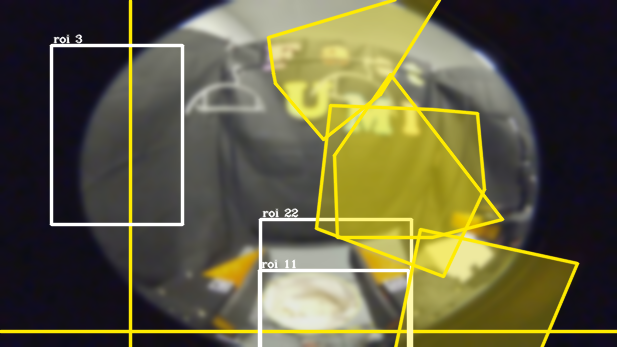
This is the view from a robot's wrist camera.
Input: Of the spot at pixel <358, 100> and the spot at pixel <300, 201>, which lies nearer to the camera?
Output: spot at pixel <358, 100>
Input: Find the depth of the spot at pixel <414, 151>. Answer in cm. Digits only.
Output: 101.7
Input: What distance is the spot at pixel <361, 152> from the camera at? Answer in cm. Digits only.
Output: 101.9
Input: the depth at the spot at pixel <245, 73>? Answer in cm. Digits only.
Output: 86.6
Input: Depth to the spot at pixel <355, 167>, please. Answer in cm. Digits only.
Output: 106.0
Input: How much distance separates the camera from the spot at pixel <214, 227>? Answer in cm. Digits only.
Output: 93.5
